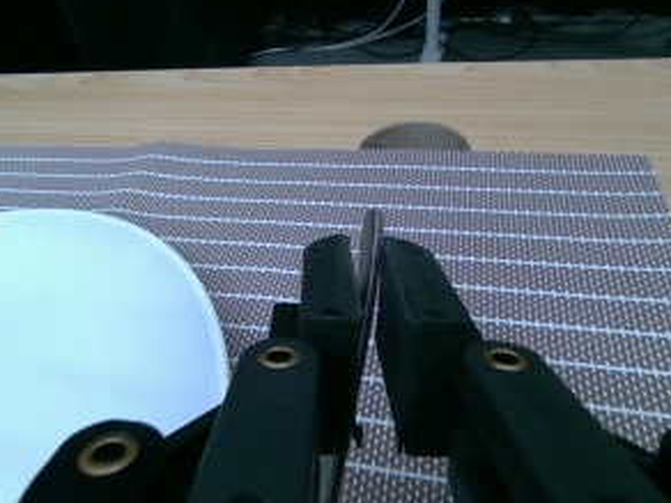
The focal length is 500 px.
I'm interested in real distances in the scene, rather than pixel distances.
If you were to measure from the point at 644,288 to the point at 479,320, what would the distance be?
5.4 centimetres

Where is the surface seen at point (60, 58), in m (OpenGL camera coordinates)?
(-0.688, 0.484, -1.217)

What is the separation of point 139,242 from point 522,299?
13.2cm

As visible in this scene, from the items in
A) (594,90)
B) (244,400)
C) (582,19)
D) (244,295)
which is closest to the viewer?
(244,400)

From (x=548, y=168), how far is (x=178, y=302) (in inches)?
6.05

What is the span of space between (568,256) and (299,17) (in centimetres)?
190.5

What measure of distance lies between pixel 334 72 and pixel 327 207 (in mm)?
120

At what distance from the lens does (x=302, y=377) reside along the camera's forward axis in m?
0.065

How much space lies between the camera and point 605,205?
18.7cm

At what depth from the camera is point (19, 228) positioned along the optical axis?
0.192 m

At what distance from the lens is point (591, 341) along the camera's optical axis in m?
0.149

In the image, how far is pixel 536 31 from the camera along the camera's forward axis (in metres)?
1.619

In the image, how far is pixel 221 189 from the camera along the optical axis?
22.0cm

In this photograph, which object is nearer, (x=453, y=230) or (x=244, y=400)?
(x=244, y=400)

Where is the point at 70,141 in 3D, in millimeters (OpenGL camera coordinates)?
(-146, 60, -268)

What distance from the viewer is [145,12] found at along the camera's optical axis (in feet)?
4.051

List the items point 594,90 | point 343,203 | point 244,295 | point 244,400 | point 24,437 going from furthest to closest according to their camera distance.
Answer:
1. point 594,90
2. point 343,203
3. point 244,295
4. point 24,437
5. point 244,400

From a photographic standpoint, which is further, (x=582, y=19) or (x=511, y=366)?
(x=582, y=19)

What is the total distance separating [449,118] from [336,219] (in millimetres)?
86

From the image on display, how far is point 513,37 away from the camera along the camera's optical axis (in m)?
1.607

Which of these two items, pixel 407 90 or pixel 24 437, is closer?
pixel 24 437

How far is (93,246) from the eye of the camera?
18.2cm

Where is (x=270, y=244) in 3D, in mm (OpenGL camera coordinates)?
(-25, 3, -192)
